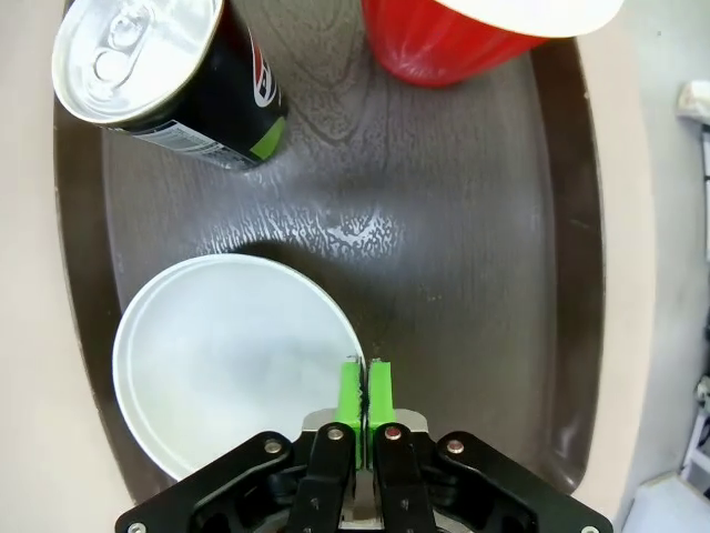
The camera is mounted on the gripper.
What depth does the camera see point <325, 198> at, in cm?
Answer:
About 20.0 centimeters from the camera.
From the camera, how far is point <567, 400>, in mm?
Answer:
220 millimeters from the camera.
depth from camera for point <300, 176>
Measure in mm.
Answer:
Depth: 198 millimeters.
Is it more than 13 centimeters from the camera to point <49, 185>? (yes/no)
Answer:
yes
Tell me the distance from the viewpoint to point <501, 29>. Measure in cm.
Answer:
9.0 centimeters or so.
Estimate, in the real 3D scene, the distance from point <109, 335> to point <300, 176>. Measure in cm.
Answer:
Roughly 14.0 centimeters.
